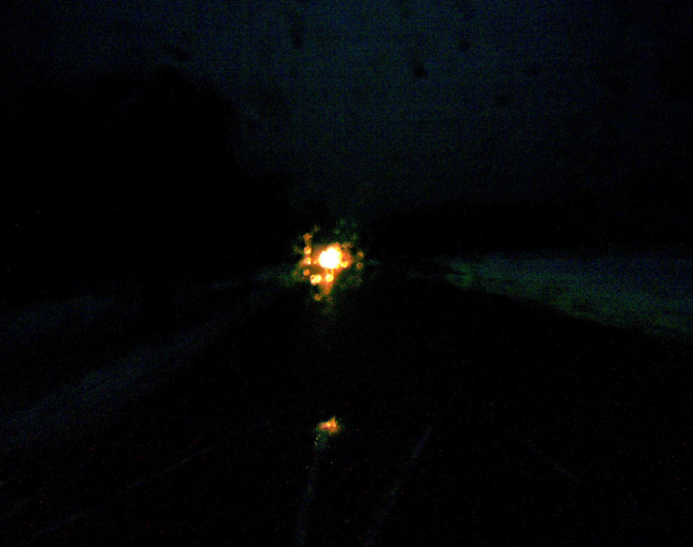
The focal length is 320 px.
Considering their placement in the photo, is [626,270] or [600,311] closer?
[600,311]

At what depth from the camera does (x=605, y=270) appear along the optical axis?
17202mm

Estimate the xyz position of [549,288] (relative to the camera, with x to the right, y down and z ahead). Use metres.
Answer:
(9.02, 0.62, 15.04)

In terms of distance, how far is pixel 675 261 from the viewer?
19.2 metres

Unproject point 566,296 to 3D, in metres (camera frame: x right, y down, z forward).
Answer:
(8.11, 0.85, 12.51)

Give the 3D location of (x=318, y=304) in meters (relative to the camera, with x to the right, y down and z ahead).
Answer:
(-0.96, 1.05, 10.94)

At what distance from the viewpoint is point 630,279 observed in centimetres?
1398

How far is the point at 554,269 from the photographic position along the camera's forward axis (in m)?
19.2

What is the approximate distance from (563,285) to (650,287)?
9.53 ft

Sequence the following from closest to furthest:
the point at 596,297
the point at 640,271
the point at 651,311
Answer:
the point at 651,311 < the point at 596,297 < the point at 640,271

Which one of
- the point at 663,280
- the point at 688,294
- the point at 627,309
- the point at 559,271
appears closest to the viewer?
the point at 627,309

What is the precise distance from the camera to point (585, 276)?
53.4 feet

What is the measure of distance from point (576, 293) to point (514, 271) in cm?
836

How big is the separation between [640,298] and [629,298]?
273 mm

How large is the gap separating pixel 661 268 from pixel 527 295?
887 centimetres

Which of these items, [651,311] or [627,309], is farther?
[627,309]

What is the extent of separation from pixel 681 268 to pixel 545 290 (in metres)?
8.44

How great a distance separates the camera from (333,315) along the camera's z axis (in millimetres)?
8922

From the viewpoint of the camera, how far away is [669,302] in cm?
1024

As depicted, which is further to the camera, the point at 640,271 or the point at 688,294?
the point at 640,271

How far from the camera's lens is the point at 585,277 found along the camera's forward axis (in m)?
15.7

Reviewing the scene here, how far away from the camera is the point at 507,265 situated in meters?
24.4

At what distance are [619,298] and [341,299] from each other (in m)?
9.41
